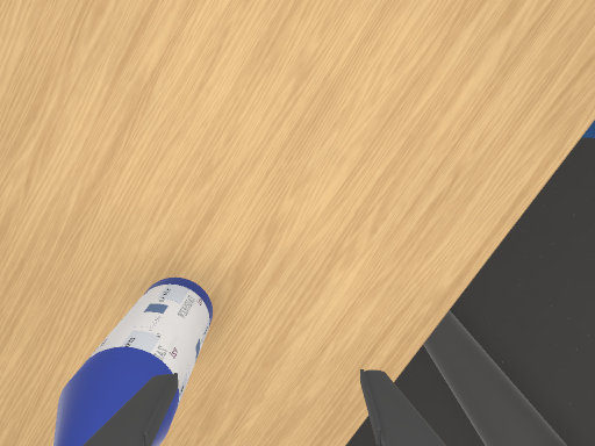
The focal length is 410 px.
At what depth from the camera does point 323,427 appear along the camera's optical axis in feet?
1.19

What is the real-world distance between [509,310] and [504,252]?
0.484 feet

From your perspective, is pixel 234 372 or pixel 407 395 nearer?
pixel 234 372

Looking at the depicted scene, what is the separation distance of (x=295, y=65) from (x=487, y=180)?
169 mm

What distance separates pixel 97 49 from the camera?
0.29 m

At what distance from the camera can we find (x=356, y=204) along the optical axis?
31.8 centimetres

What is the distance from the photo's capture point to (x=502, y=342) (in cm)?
71.9

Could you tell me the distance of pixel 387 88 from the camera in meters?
0.30

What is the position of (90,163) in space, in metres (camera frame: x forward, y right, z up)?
(0.306, -0.154, 0.045)

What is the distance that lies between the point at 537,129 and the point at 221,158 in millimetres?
237

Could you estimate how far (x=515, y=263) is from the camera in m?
0.80

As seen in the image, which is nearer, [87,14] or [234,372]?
[87,14]

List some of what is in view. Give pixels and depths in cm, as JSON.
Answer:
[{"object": "bottle", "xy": [135, 358], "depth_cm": 21.7}]

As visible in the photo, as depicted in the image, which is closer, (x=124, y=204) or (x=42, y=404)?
(x=124, y=204)

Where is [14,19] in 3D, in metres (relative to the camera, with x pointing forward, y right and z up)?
(0.283, -0.194, 0.140)

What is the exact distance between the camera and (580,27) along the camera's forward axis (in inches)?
11.46

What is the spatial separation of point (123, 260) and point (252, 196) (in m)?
0.11

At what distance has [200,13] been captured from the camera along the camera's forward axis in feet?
0.93
